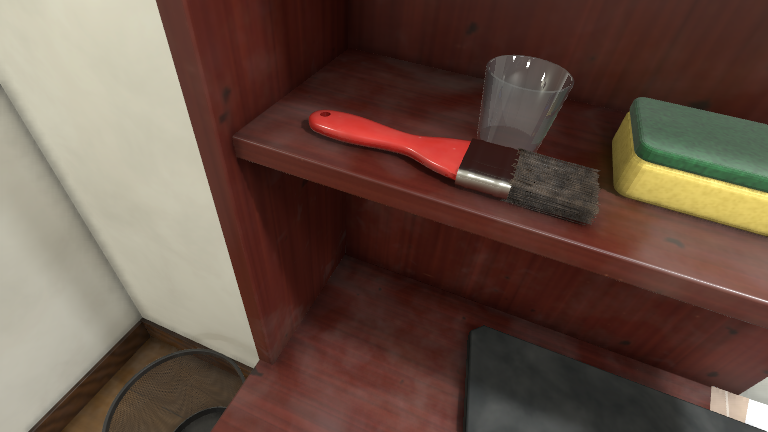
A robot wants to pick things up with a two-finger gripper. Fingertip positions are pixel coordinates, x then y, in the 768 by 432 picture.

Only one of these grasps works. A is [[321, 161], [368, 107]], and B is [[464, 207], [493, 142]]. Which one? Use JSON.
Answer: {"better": "B", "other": "off_balance"}

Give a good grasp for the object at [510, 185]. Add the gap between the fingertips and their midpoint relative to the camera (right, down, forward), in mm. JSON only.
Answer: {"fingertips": [[455, 206], [501, 143]], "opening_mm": 71, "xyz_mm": [54, -24, 223]}

